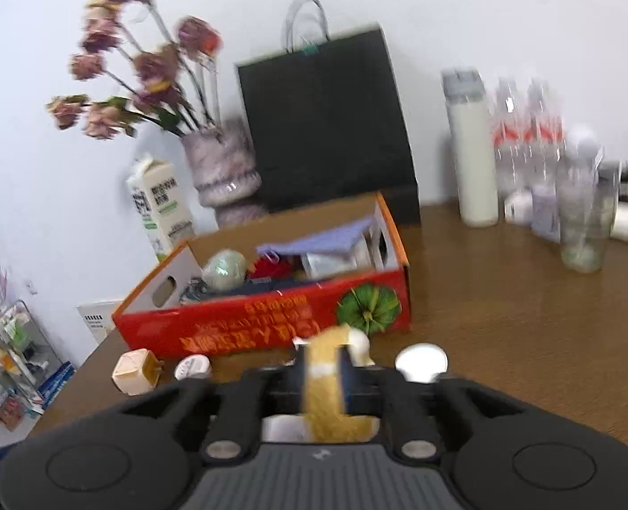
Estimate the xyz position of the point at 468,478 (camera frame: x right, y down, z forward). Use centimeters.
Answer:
(2.6, 3.8, 4.3)

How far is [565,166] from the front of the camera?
45.0cm

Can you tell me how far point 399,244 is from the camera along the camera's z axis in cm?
30.3

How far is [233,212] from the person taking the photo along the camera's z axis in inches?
23.18

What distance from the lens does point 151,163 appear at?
1.638 feet

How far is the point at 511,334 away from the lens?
0.818 ft

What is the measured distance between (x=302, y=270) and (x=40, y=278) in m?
1.29

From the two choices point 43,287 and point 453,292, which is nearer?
point 453,292

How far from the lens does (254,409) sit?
0.07m

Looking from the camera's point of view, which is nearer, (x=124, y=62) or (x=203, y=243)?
(x=203, y=243)

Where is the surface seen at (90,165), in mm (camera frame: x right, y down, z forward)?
(-616, -255, 743)

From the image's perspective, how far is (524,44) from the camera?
1.369ft

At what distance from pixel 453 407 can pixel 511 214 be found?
18.57 inches

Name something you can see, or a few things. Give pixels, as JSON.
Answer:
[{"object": "glass", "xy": [584, 229]}]

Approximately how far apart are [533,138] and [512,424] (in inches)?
22.45

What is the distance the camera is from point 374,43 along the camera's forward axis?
1.316 ft

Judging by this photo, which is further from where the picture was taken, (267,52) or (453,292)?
(267,52)

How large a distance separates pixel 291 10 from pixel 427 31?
9.64 inches
